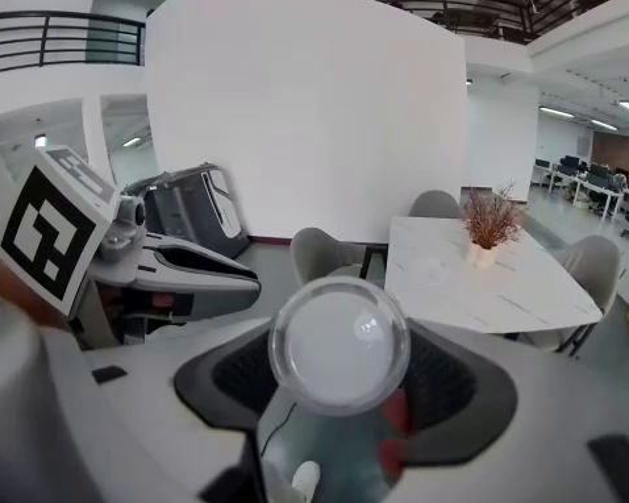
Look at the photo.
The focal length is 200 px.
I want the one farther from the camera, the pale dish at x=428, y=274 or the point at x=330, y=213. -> the point at x=330, y=213
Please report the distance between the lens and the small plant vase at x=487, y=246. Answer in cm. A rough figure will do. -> about 49 centimetres
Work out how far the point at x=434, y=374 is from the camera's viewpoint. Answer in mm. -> about 66 millimetres
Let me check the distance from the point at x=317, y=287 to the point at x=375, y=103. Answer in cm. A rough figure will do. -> about 183 centimetres
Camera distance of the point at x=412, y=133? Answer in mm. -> about 1379 millimetres
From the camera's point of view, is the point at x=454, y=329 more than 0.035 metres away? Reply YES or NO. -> YES
